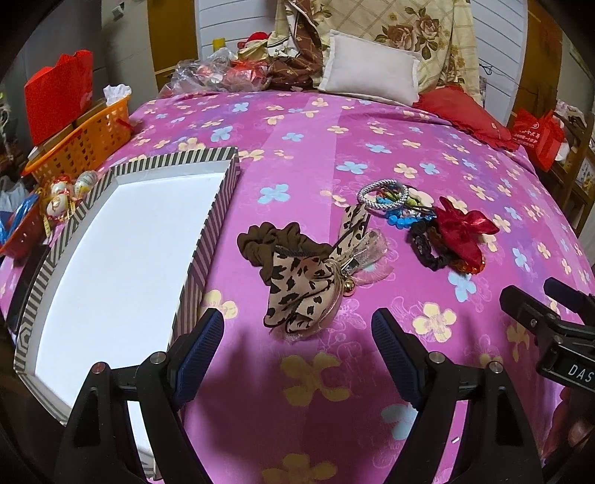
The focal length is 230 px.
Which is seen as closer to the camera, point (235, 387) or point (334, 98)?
point (235, 387)

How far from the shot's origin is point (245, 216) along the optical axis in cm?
23.2

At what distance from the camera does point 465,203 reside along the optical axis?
0.265 m

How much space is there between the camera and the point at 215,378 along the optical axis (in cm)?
13.4

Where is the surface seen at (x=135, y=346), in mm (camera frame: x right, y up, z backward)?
(-133, -79, -139)

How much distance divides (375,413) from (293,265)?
0.116 m

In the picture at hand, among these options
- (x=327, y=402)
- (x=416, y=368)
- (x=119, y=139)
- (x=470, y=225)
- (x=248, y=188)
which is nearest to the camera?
(x=416, y=368)

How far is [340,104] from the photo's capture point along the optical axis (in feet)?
1.583

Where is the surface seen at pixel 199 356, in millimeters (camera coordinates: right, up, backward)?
(-38, -41, -76)

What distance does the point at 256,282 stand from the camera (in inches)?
7.25

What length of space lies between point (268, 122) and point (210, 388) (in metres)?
0.412

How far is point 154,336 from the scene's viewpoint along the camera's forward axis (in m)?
0.148

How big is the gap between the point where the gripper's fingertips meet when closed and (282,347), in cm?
4.1

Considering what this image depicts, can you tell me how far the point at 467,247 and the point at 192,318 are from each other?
243 millimetres

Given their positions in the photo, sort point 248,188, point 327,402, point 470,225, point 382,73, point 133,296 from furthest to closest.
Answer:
point 382,73, point 248,188, point 470,225, point 133,296, point 327,402

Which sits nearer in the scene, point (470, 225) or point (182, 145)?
point (470, 225)

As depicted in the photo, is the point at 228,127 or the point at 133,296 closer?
the point at 133,296

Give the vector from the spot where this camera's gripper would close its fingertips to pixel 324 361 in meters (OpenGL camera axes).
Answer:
(0.019, -0.042, -0.015)

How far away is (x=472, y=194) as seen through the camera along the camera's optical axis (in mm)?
281

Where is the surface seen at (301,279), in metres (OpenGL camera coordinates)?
(0.002, -0.016, -0.126)

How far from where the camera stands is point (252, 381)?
13.5cm

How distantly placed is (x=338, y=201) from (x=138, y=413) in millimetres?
281

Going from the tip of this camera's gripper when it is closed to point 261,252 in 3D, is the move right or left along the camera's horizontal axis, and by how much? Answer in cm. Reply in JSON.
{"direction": "left", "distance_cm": 2.9}

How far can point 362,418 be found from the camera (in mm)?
118

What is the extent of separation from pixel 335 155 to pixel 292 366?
0.289 meters

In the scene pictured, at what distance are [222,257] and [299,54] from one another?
93.7 cm

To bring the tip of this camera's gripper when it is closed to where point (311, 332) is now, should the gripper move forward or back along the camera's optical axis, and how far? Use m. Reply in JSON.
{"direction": "forward", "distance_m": 0.021}
